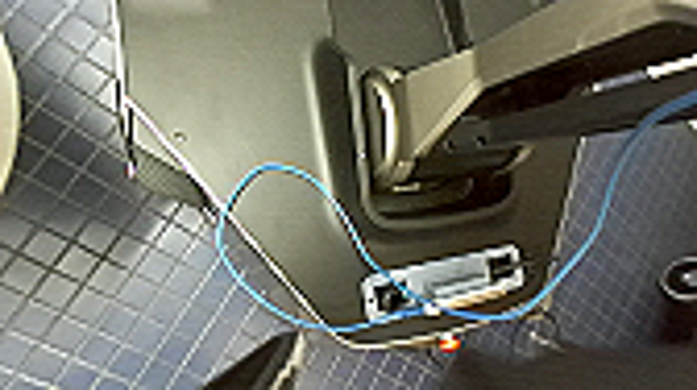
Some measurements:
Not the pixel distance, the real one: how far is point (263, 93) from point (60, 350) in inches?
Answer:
20.9 in
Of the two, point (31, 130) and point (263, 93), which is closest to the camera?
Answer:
point (263, 93)
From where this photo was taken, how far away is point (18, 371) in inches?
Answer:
21.9 in
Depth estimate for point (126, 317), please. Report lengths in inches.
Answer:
24.0 in
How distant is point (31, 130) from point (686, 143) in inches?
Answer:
64.8 in
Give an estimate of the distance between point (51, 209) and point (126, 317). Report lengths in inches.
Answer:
8.1 in
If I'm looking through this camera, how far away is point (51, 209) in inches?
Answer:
22.4 in
